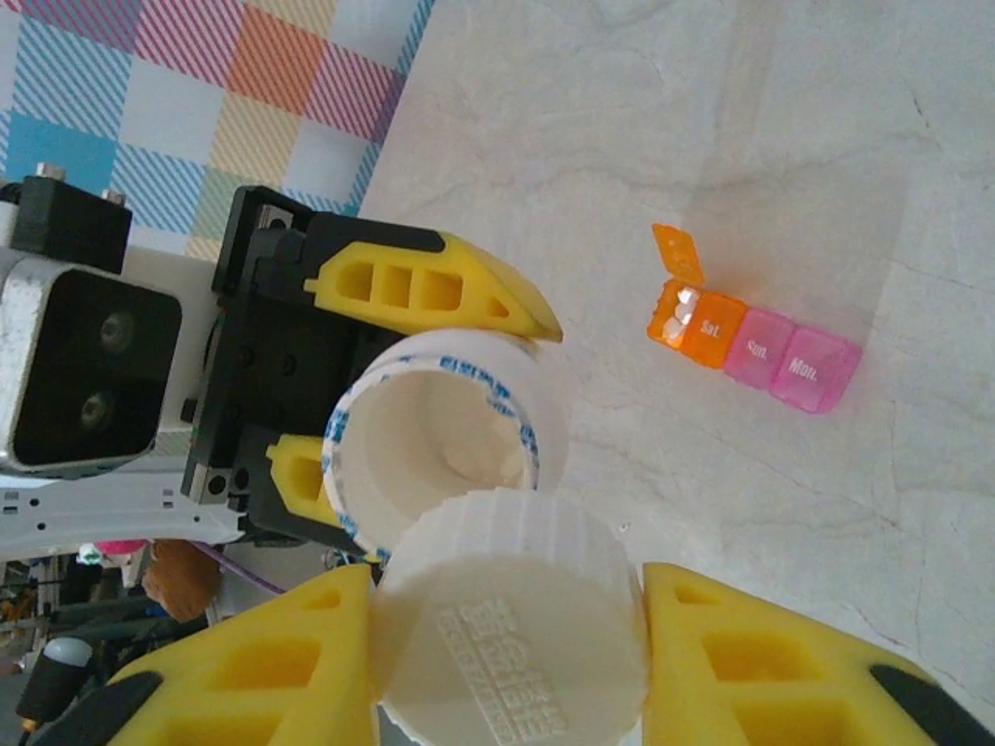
**Quick one: is the orange box at [695, 324] closer to the lens than the white cap at [513, 622], or farther?**
Farther.

**Does the gripper have to shift right to be in line with the orange box at [695, 324], which stays put? Reply YES or NO.**
YES.

**Relative position in the image: is the orange box at [695, 324] right or left of the white cap at [513, 622]?**
Right.

**quick one: in the image, would the white cap at [513, 622] go down or up to get to the orange box at [695, 324]?**
Up.

